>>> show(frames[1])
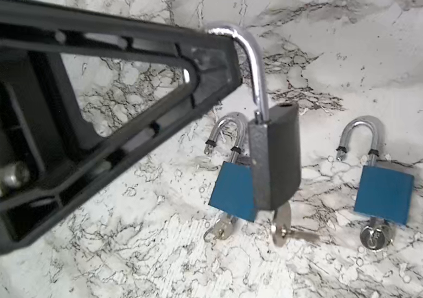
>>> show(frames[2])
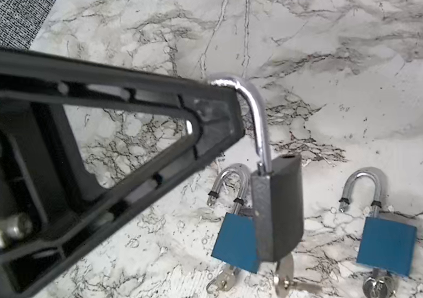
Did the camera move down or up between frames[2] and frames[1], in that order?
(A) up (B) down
(B)
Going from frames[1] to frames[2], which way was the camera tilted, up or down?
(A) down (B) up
(B)
